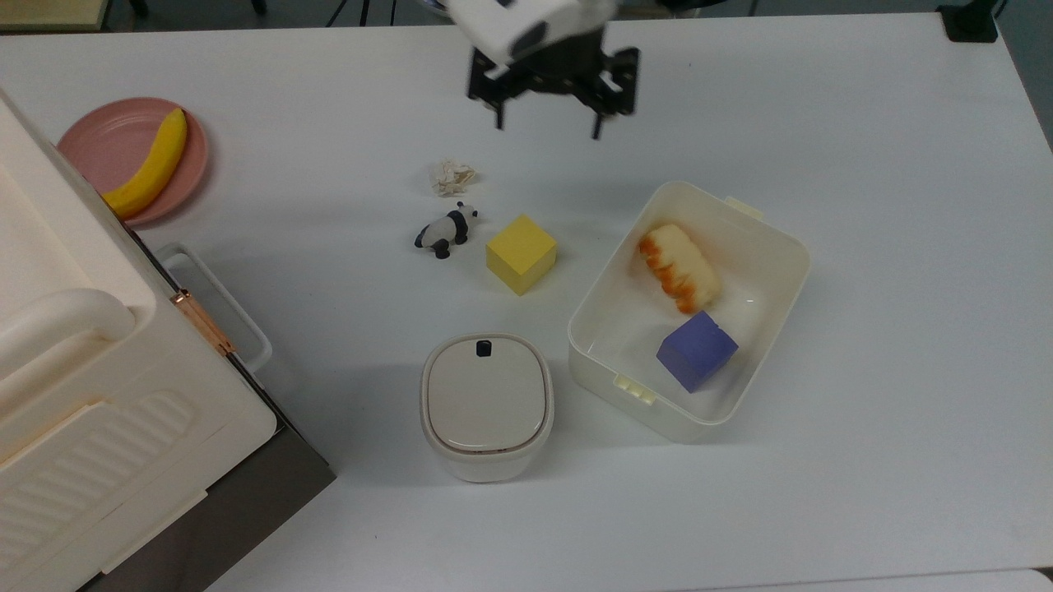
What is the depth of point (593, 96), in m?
0.638
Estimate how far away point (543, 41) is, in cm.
52.2
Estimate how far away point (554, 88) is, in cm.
63.7
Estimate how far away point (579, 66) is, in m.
0.578
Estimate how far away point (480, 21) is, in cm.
50.4
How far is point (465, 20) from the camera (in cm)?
50.9
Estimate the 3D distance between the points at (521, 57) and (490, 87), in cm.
8.1
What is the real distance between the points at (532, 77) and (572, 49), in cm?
6.6
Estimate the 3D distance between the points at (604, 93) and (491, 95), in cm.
10.2
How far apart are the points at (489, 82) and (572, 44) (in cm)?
12.8
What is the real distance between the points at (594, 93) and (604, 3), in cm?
12.8
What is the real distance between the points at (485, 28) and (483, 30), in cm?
0.2
